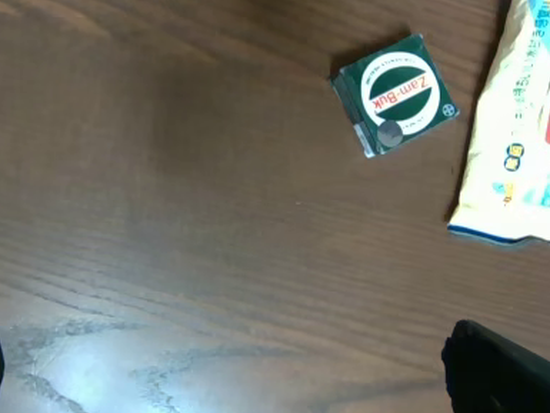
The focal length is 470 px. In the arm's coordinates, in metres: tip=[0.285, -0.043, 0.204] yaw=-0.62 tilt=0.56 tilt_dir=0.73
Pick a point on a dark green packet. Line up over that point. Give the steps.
Dark green packet: at (392, 90)
Going straight down, the gripper lands at: (175, 264)
Offset right in the picture ≈ 0.137 m
Offset up in the picture ≈ 0.114 m
Picture right, in the arm's axes = (cos(yaw), sin(yaw)) = (cos(-0.62), sin(-0.62)) = (0.814, -0.581)
Picture up, in the arm's axes = (-sin(yaw), cos(yaw)) = (0.581, 0.814)
Move = offset right × picture right + offset up × picture up = 0.137 × (0.814, -0.581) + 0.114 × (0.581, 0.814) = (0.178, 0.013) m
Goal = tip + move = (0.285, -0.043) + (0.178, 0.013) = (0.463, -0.030) m
Length of the move = √(0.178² + 0.013²) = 0.178 m
Lined up already (within 0.02 m)? 0.178 ≥ 0.02, so no
